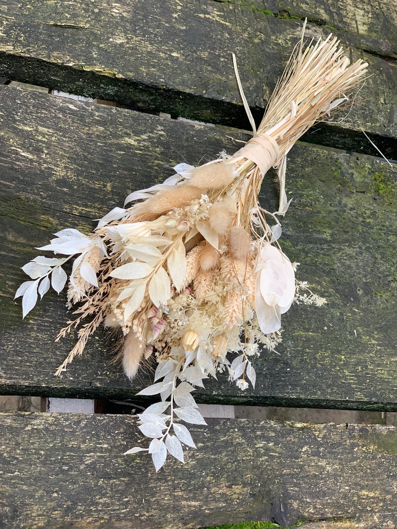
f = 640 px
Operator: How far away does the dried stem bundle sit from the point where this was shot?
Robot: The depth is 20.3 inches.
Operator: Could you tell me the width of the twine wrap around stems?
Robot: Looks like 1.1 inches.
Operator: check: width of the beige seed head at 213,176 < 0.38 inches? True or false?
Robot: false
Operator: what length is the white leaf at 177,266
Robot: around 1.4 inches
